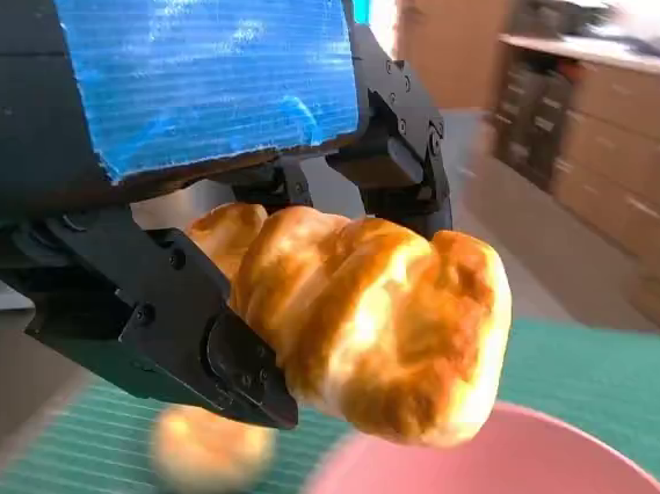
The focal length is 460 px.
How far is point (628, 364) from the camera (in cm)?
44.6
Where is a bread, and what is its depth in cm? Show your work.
Position in the image: (203, 452)
Edges: (151, 439), (260, 472)
Size in the image = √((260 − 151)² + (472 − 439)²) = 114 px
Real size ≈ 7.5 cm
Depth = focal length × real size / size in the image = 460 × 7.5 / 114 = 30.3 cm
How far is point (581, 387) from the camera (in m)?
0.414
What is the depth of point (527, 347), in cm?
46.0
